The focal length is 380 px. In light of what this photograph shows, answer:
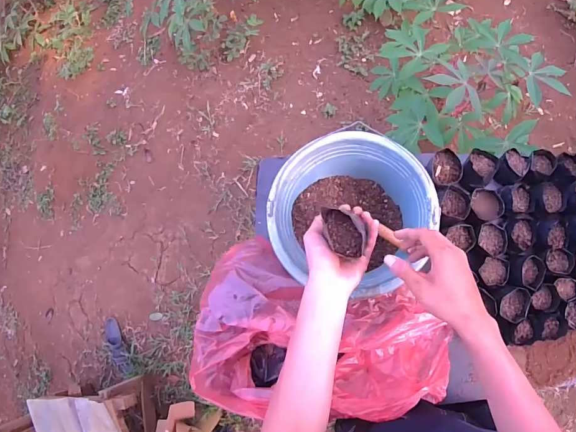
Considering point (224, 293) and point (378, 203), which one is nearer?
point (224, 293)

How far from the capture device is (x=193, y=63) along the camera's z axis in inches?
63.95

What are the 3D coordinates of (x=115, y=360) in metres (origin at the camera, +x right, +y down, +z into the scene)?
(-0.827, 0.615, 1.543)

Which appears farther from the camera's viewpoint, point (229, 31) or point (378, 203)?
point (229, 31)

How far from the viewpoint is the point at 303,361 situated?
42.7 centimetres

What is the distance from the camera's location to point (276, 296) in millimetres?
612

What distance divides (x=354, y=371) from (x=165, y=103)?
5.228 ft

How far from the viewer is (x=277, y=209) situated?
60.0cm

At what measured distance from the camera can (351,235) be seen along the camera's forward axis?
477mm

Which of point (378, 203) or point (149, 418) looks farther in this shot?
point (149, 418)

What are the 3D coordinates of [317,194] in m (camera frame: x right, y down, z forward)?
(0.050, -0.036, 0.659)

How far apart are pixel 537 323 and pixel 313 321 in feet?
1.46

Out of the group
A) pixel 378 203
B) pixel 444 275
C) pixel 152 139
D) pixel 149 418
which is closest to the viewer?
pixel 444 275

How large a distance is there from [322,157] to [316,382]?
1.162 ft

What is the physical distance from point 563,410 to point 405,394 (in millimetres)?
1297

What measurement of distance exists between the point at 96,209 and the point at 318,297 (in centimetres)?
164.7

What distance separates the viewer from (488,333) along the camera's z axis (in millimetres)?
363

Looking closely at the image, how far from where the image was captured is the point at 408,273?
425 mm

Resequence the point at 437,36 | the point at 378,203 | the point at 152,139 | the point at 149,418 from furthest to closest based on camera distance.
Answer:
the point at 152,139
the point at 437,36
the point at 149,418
the point at 378,203

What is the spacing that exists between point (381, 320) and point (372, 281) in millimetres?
69

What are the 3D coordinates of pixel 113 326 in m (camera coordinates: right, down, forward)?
(-0.825, 0.467, 1.571)

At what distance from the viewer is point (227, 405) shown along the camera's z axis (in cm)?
56.1

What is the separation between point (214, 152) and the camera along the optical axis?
5.448 ft
